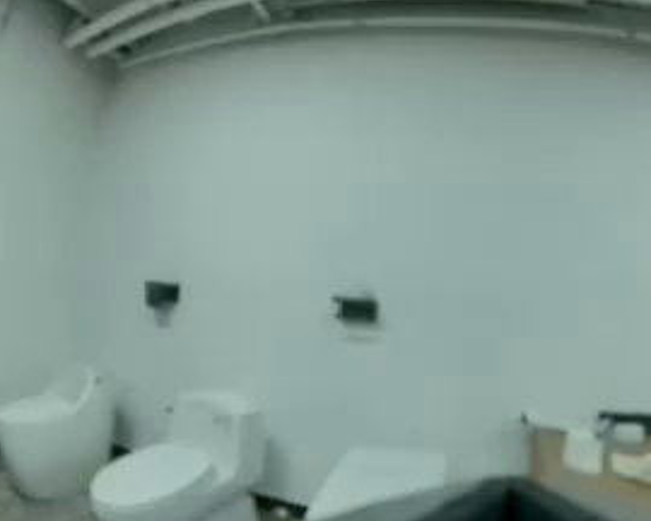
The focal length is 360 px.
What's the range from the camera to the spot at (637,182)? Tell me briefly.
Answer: The spot at (637,182) appears at a camera distance of 1145 mm.
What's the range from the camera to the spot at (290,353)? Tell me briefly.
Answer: The spot at (290,353) appears at a camera distance of 1740 mm.
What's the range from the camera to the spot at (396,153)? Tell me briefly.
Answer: The spot at (396,153) appears at a camera distance of 1637 mm.
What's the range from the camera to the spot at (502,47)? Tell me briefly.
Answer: The spot at (502,47) appears at a camera distance of 1500 mm.
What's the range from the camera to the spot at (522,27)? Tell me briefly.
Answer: The spot at (522,27) appears at a camera distance of 1409 mm.
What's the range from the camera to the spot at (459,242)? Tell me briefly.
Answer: The spot at (459,242) appears at a camera distance of 1459 mm.
